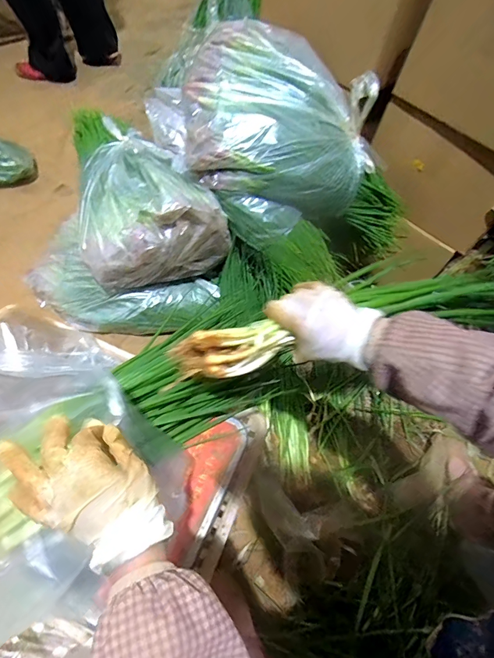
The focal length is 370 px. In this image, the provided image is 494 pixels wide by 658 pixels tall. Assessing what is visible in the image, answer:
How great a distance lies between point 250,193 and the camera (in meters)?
0.814

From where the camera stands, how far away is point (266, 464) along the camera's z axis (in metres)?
0.758

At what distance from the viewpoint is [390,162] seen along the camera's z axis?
95.2cm

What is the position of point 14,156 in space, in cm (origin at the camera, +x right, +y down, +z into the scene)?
(-70.3, -52.0, 111.0)

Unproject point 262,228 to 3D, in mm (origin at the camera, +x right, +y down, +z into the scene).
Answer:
(35, -227, 844)

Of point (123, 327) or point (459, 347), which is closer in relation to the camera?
point (459, 347)

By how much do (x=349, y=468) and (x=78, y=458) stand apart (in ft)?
2.043

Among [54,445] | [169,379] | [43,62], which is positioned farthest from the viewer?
[43,62]

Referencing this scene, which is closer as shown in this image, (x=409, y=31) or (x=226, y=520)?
(x=226, y=520)

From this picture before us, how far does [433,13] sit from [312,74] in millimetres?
372

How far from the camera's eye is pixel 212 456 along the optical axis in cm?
53.8

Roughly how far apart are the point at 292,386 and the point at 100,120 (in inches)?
30.94

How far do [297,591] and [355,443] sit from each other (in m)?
0.310

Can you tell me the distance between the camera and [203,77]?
0.750 m

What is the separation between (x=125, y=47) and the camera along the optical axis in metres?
1.938

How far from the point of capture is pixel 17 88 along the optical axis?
1581mm

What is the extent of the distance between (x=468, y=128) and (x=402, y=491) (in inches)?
34.86

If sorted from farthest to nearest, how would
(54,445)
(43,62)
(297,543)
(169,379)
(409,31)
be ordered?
(43,62)
(409,31)
(297,543)
(169,379)
(54,445)

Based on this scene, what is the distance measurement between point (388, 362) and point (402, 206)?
657 millimetres

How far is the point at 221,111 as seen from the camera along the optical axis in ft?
2.415

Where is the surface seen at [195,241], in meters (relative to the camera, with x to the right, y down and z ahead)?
(-0.108, -0.184, 0.777)

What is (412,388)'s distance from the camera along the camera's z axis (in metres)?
0.351
